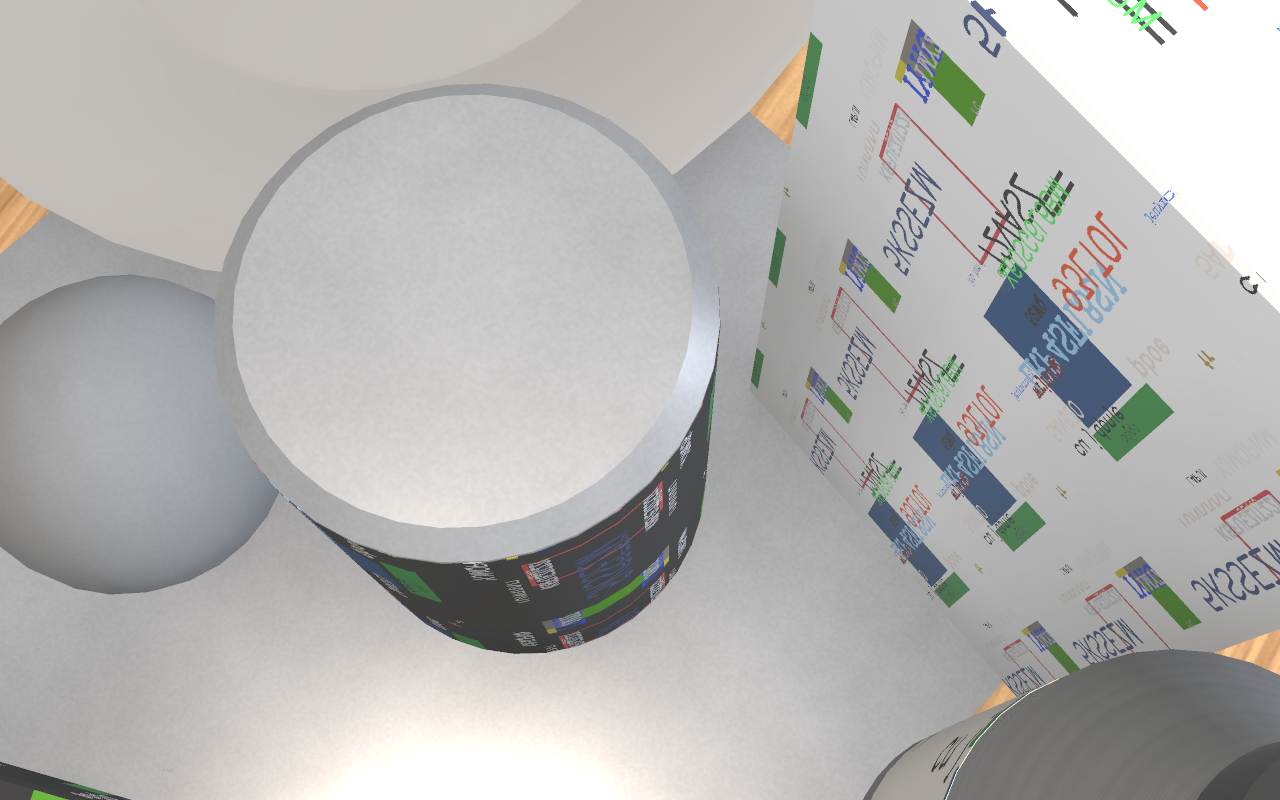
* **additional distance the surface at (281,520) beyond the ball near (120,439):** 6 cm.
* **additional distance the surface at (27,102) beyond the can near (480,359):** 12 cm.
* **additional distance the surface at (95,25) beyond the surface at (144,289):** 6 cm.
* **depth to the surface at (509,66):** 34 cm.
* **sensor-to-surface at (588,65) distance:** 34 cm.
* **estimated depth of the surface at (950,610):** 30 cm.
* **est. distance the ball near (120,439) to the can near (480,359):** 9 cm.
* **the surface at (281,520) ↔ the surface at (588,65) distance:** 12 cm.
